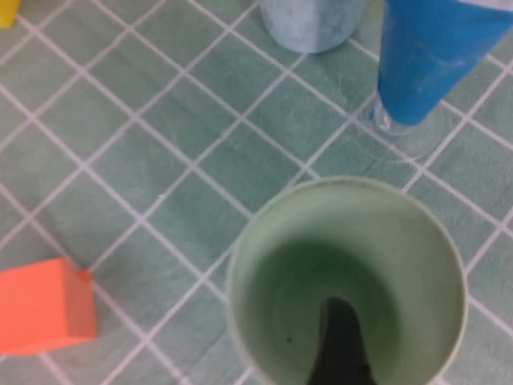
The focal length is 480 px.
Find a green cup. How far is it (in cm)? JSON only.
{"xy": [280, 265], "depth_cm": 22.5}
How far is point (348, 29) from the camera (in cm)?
30.0
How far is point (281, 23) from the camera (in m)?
0.287
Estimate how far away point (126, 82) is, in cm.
30.5
